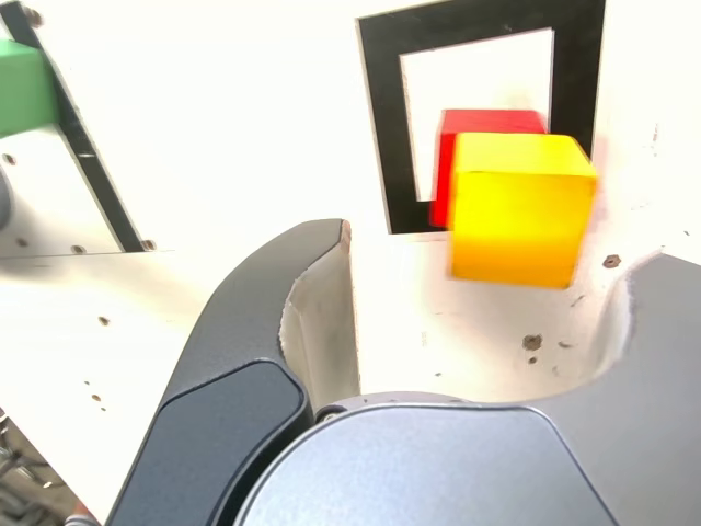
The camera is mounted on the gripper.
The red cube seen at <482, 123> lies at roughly 17.2 centimeters from the camera.
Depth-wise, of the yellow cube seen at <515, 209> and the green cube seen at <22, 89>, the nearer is the yellow cube.
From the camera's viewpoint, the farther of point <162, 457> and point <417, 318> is point <417, 318>.
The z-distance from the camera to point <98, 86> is 23.3 centimeters.
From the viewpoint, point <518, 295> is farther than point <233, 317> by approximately 15.4 centimeters.
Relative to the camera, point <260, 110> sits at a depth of 21.8 centimeters.
